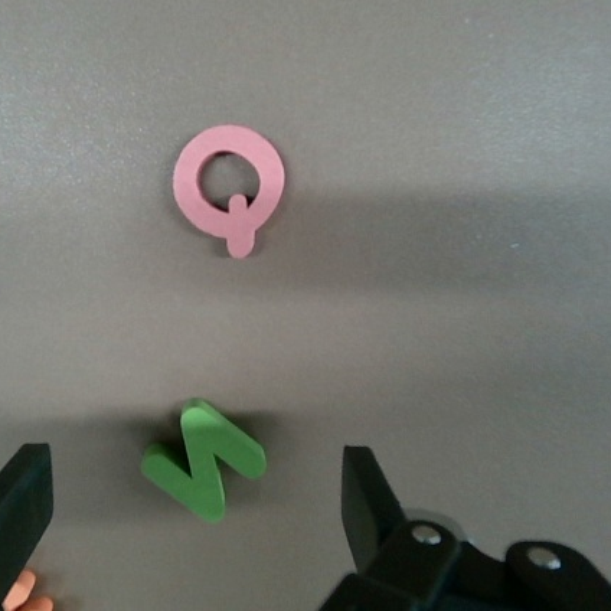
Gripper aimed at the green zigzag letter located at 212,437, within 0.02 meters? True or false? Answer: True
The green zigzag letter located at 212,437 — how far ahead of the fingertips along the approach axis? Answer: 13 millimeters from the fingertips.
